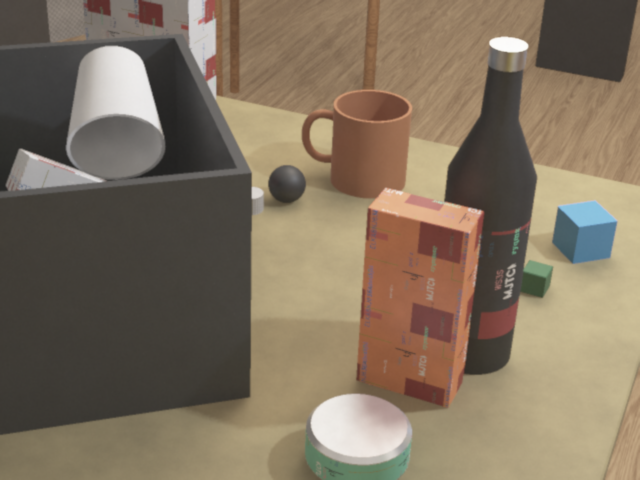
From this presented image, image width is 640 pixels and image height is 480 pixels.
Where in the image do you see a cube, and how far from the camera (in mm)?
(584,232), 1189 mm

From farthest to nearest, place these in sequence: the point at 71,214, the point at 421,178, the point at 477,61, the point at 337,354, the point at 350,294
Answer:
the point at 477,61, the point at 421,178, the point at 350,294, the point at 337,354, the point at 71,214

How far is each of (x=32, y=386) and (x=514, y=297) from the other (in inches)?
16.41

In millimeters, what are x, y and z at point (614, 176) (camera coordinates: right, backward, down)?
(752, -2935, -162)

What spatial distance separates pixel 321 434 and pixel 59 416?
0.221 meters

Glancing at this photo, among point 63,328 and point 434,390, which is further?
point 434,390

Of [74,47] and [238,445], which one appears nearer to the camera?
[238,445]

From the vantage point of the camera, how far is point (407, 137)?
1.301 metres

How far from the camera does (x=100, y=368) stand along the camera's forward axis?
3.078 ft

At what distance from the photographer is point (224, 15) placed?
383.5 centimetres

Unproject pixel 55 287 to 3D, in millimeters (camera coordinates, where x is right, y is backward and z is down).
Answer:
(-204, -888, 37)

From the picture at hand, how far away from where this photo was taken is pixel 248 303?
946 mm

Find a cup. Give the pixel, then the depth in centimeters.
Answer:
(114, 137), 106.9 centimeters

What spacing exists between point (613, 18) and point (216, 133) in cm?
265.8

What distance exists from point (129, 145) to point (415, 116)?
7.215 feet

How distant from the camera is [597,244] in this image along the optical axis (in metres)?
1.204

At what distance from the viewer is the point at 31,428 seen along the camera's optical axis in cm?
94.9

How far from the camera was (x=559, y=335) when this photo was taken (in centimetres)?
109.5

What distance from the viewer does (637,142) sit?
3.112 meters
